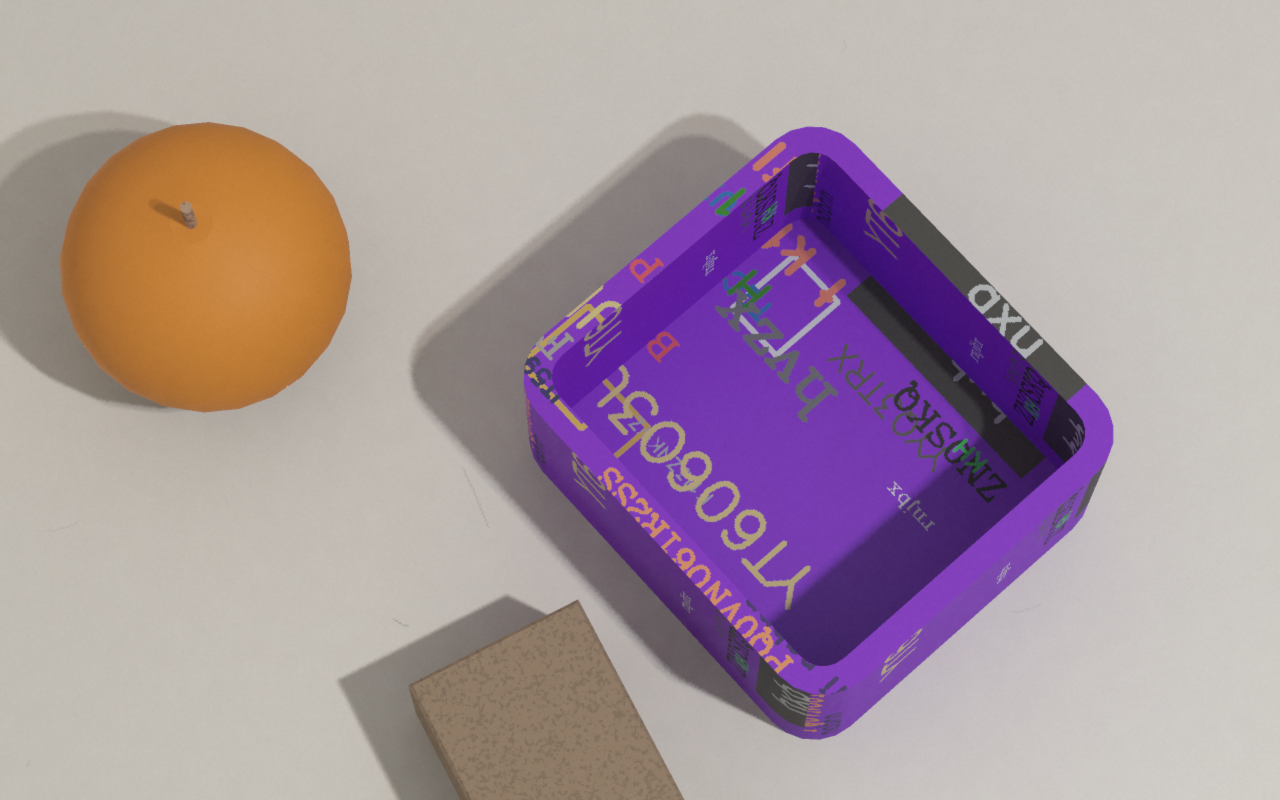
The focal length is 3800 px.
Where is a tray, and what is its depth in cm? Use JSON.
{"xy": [814, 430], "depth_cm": 85.2}
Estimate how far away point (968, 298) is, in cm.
81.5
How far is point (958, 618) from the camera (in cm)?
82.6
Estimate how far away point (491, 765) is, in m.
0.803
